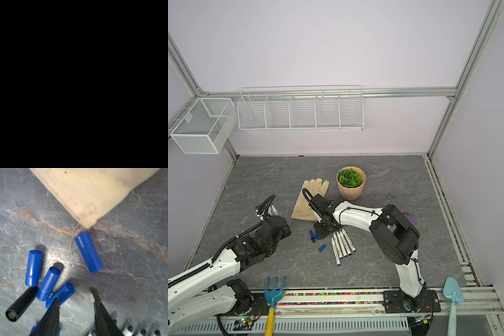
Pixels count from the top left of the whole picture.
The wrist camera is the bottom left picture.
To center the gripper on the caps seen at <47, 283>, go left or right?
left
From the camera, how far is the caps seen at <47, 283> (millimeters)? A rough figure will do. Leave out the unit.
95
